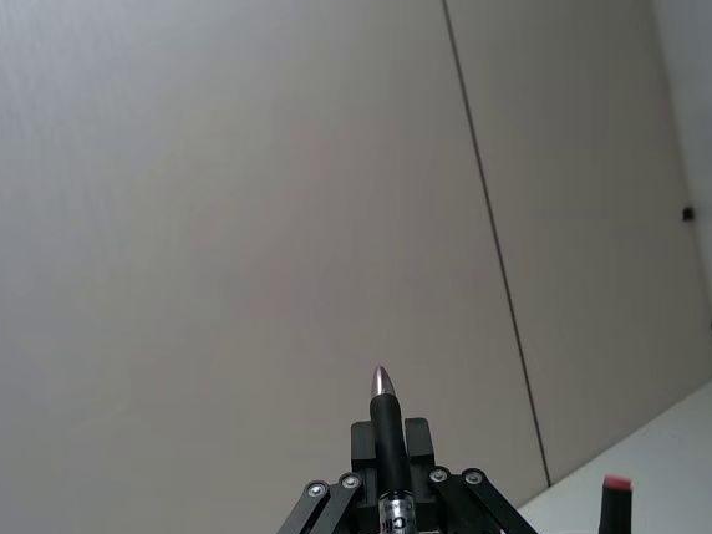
The distance between the lens and the surface at 316,431 is 41.5 cm.
Between the black pen at 388,458 and the surface at 1,196, the nearer to the camera turns out to be the black pen at 388,458.
The z-distance from the camera to the surface at 117,463 is 34.2 cm.
Comparing how far the surface at 395,330 and the surface at 148,447 are from the camera, the nearer is the surface at 148,447.
The Euclidean distance from the surface at 395,330 to the black pen at 388,458 measures 30.7 cm.
